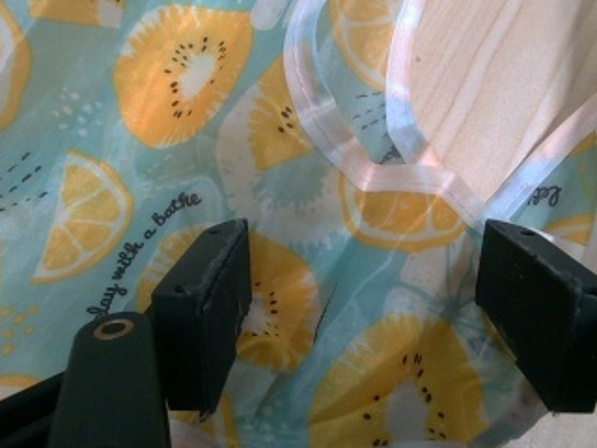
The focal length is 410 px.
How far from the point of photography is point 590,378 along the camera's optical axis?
0.219ft

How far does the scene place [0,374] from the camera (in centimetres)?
10.1

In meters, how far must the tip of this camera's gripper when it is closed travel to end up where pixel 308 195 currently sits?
0.023

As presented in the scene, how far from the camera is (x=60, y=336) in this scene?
0.338 feet

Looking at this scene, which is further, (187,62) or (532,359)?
(187,62)

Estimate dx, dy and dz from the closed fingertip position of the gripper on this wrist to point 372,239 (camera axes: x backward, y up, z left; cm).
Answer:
(1.2, 0.4, 0.0)

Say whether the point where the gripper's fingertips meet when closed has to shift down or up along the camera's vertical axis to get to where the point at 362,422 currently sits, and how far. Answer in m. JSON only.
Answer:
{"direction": "down", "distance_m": 0.039}

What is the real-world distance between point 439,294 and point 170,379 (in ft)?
0.208

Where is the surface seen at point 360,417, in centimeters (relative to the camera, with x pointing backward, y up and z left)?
(-9.4, -4.6, -1.5)

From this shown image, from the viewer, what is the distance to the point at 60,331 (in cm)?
10.3

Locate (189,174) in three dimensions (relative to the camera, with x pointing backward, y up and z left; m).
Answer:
(-0.111, 0.013, 0.029)

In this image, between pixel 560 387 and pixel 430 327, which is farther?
pixel 430 327

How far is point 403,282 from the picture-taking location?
0.098 meters

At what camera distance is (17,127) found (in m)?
0.112

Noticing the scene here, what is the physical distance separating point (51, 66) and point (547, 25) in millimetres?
152

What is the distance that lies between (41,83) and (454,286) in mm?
122

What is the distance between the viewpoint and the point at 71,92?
4.52 inches

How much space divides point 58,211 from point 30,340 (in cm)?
3.2

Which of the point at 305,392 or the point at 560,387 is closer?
the point at 560,387

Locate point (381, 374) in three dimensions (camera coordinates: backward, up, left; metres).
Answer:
(-0.095, -0.036, -0.020)

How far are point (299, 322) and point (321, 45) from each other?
0.075m

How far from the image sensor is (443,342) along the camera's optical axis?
0.315 ft

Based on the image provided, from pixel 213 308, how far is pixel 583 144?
0.109 m

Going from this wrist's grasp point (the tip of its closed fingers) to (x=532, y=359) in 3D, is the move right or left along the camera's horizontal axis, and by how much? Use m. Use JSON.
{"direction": "right", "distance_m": 0.027}

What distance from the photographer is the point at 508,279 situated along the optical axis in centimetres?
8.4
